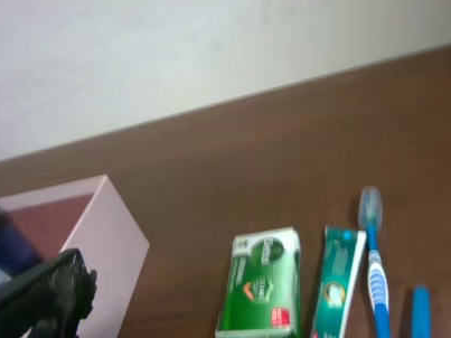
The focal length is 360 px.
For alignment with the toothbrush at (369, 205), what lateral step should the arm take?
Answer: Right: 9.1 cm
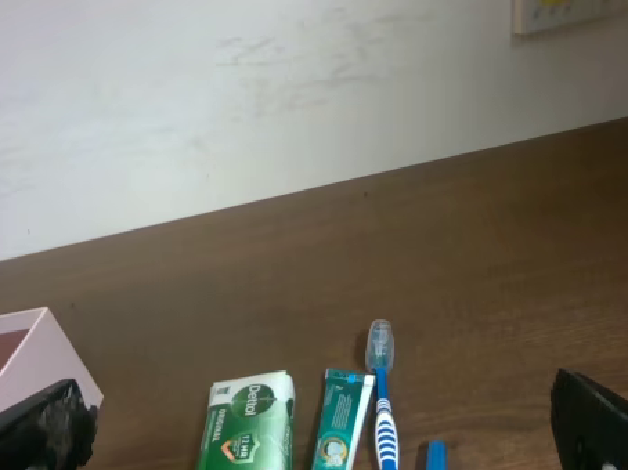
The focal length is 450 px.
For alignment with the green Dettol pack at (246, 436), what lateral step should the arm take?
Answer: Left: 3.1 cm
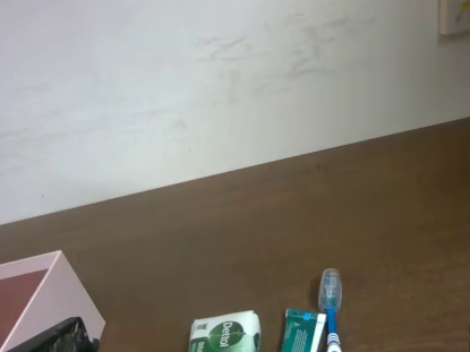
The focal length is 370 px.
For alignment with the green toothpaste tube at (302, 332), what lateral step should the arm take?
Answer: Right: 2.9 cm
